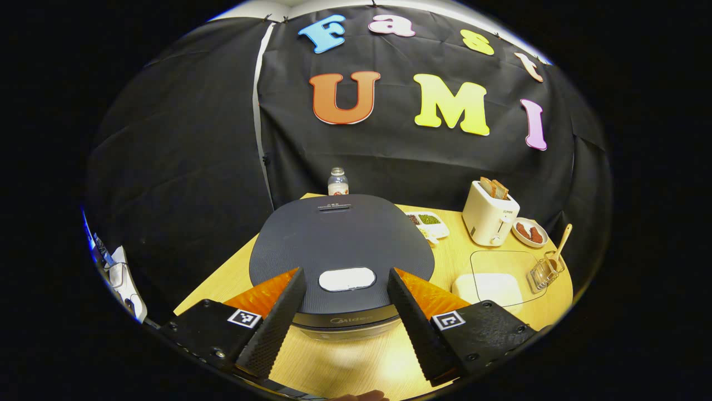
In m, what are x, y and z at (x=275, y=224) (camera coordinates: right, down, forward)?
(-0.104, 0.034, 0.212)

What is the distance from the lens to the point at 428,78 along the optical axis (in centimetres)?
48.9

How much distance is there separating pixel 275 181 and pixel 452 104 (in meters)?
0.888

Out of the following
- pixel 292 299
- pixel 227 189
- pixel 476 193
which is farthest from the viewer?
pixel 227 189

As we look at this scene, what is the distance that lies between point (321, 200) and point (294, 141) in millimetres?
573

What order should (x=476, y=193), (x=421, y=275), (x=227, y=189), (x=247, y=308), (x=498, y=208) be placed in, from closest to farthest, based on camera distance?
(x=247, y=308) < (x=421, y=275) < (x=498, y=208) < (x=476, y=193) < (x=227, y=189)

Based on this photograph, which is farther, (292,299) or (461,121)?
(461,121)

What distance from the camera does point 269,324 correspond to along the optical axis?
6.3cm

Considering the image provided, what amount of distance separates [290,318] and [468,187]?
77.1 cm

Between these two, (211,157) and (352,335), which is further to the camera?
(211,157)

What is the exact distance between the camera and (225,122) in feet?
1.750

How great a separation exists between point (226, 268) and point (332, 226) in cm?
35.9

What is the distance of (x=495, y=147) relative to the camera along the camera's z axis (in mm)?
539

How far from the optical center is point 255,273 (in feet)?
0.456

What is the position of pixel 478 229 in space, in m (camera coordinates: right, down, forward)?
(0.341, 0.089, 0.399)

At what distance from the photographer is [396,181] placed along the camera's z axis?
698 millimetres

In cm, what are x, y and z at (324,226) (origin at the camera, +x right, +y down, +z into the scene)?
(-3.7, 3.5, 21.0)

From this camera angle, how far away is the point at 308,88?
59.8 cm

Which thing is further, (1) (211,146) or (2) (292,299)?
(1) (211,146)

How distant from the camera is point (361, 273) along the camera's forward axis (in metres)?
0.147

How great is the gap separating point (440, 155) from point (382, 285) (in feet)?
2.090

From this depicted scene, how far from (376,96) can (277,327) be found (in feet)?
2.443

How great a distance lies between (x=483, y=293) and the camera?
23.2 centimetres
